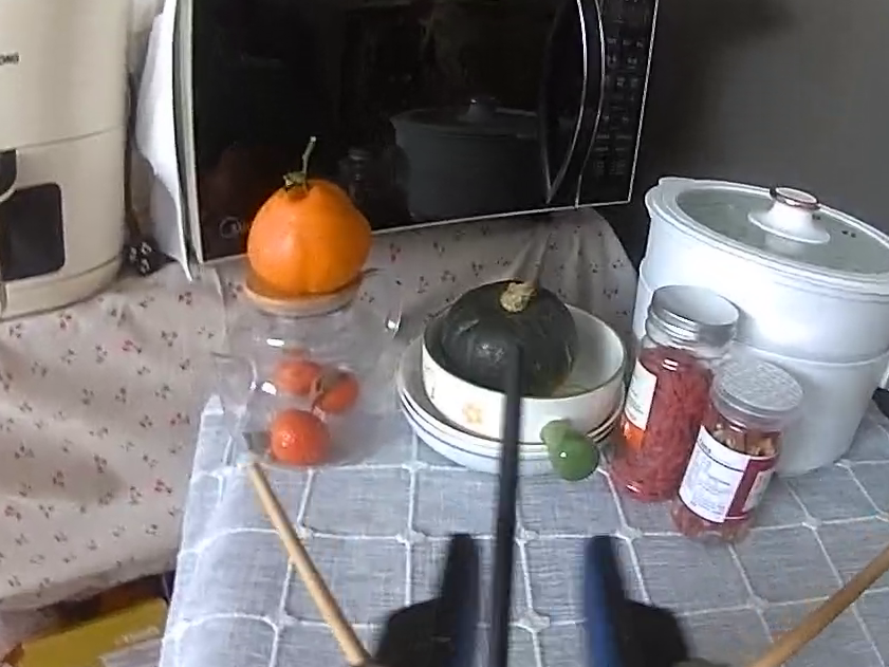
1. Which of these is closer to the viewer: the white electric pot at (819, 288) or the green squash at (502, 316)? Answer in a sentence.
From the camera's viewpoint, the closer of the white electric pot at (819, 288) and the green squash at (502, 316) is the white electric pot.
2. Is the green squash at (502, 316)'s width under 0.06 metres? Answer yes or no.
no
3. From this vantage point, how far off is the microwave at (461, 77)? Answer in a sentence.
Measured from the camera, the microwave at (461, 77) is 49.7 centimetres away.
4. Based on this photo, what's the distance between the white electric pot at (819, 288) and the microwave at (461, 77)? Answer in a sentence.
The straight-line distance between the white electric pot at (819, 288) and the microwave at (461, 77) is 33.2 centimetres.
